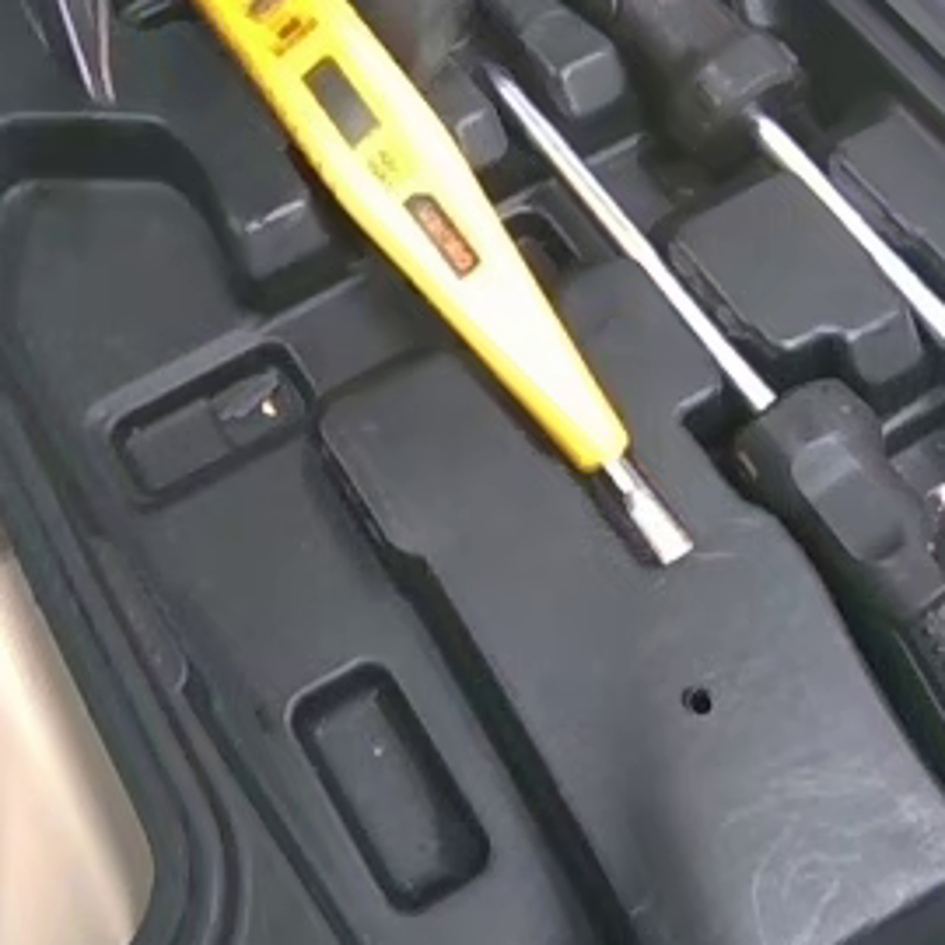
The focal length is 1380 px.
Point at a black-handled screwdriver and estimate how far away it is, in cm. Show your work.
Pixel: (813, 446)
Endpoints: (740, 475), (856, 396)
Span in the image = √((856 − 740)² + (475 − 396)²) = 140 px
Physical span ≈ 1.7 cm
Distance = focal length × physical span ÷ span in the image = 1380 × 1.7 ÷ 140 = 16.8 cm
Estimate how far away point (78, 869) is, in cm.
16.8
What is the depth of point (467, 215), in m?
0.188
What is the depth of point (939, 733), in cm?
15.7
